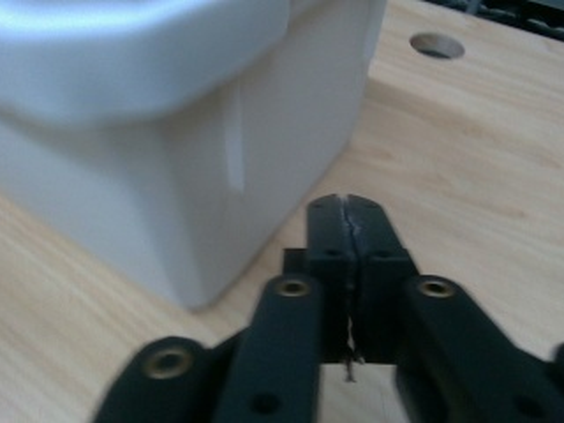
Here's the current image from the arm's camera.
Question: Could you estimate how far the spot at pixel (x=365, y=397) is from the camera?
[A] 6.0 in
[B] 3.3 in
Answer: [A] 6.0 in

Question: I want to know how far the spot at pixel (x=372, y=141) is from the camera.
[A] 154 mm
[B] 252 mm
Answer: [B] 252 mm

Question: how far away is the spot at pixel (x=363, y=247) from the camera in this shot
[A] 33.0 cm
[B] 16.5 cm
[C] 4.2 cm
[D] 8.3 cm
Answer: [D] 8.3 cm

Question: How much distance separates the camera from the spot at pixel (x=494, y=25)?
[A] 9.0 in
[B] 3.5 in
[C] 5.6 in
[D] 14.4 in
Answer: [D] 14.4 in

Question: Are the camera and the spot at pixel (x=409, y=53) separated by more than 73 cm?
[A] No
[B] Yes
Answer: [A] No

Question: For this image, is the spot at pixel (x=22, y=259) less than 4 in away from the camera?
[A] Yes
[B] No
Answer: [B] No

